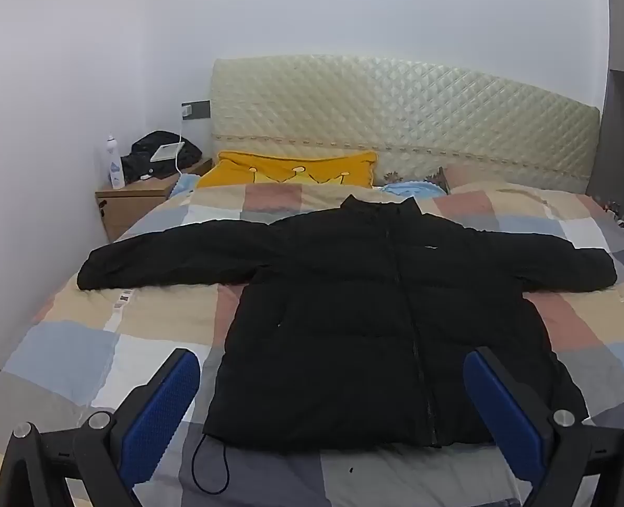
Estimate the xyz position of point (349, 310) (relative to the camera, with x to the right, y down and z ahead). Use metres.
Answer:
(0.064, 0.097, 0.537)

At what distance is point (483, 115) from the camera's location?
110.8 centimetres

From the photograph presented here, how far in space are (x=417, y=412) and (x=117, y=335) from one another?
0.553 metres

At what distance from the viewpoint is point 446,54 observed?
3.562 feet

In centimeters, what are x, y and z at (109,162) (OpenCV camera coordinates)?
(-92.8, -41.3, 120.6)

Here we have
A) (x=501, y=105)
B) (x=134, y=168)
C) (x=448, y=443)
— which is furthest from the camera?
(x=134, y=168)

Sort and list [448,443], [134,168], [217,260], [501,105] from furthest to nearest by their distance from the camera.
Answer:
[134,168] → [501,105] → [217,260] → [448,443]

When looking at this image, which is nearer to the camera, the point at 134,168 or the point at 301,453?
the point at 301,453

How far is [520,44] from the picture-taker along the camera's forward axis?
966 millimetres

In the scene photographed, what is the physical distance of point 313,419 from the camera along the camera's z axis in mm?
348

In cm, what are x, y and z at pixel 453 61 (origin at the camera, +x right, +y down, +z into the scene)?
(59.1, -82.7, 109.5)

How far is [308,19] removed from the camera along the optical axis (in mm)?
1126

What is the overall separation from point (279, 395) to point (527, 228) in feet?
3.121

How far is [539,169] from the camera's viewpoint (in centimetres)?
113.8

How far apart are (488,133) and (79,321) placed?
5.005 feet

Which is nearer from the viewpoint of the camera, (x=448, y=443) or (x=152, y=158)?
(x=448, y=443)

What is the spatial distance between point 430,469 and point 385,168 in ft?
3.920

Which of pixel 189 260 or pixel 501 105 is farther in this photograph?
pixel 501 105

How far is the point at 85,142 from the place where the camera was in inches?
40.72

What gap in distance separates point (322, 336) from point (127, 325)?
401 millimetres

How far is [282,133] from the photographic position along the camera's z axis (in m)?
1.320

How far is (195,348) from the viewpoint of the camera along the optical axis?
528 millimetres

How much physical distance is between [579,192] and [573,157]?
187 millimetres
